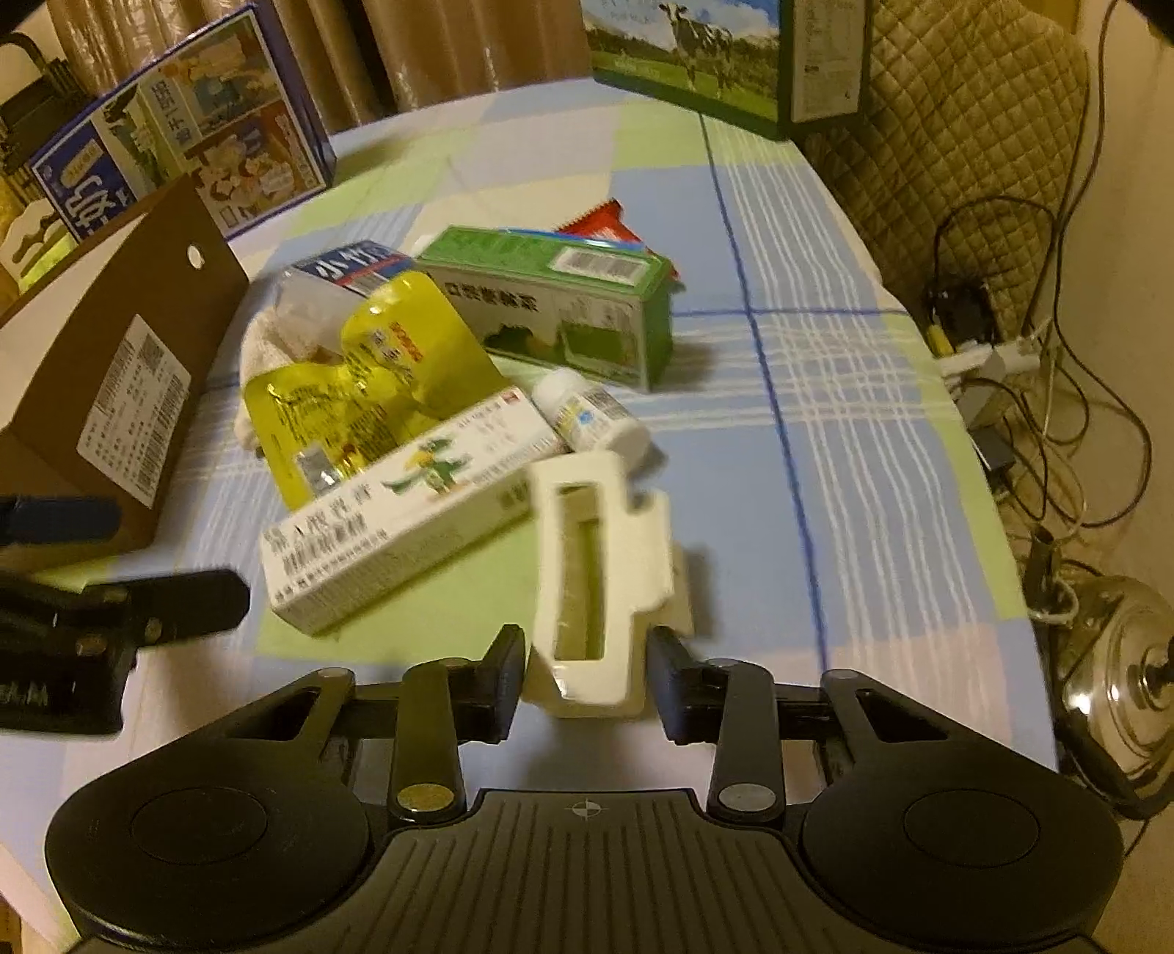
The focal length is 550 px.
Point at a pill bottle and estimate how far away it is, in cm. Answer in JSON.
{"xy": [588, 419], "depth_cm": 20.5}
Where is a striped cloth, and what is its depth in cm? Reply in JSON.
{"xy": [837, 528], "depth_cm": 19.5}
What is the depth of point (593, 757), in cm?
16.6
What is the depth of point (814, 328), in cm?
25.0
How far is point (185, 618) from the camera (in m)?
0.12
